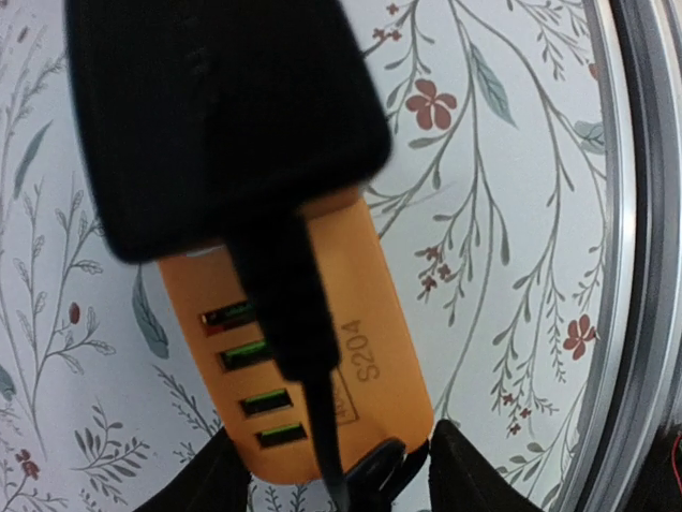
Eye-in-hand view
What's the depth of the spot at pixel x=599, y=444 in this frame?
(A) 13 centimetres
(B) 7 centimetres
A
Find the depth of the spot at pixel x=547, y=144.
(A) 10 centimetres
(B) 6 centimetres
A
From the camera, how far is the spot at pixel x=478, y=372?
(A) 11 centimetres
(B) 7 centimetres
A
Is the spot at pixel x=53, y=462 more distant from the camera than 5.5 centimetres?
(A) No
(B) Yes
B
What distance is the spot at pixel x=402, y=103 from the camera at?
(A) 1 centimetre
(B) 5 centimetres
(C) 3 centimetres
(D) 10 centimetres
D
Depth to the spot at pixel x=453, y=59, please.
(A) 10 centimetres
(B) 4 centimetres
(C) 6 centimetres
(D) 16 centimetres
A
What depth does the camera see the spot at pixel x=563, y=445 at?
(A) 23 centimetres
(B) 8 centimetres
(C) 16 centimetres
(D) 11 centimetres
D
